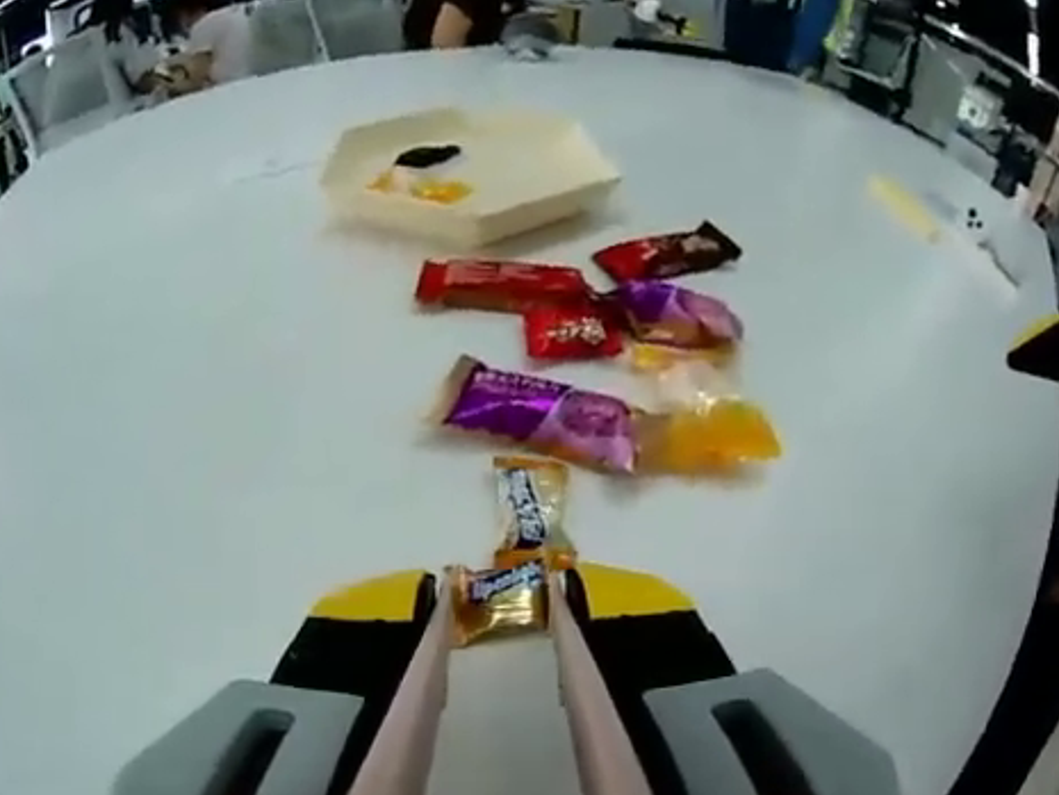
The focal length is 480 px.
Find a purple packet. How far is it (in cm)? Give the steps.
Position in the image: (538, 413)
Edge pixels: (445, 388), (638, 442)
Size in the image = √((638 - 445)² + (442 - 388)²) = 200 px
Physical size ≈ 7.5 cm
Distance from the camera = focal length × physical size / size in the image = 480 × 7.5 / 200 = 18.0 cm
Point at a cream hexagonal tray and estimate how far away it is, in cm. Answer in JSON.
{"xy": [534, 171], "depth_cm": 35.4}
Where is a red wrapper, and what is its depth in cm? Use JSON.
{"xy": [695, 251], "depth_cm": 26.8}
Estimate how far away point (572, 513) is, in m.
0.16
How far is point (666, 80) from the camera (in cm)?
75.5
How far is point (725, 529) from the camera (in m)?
0.15
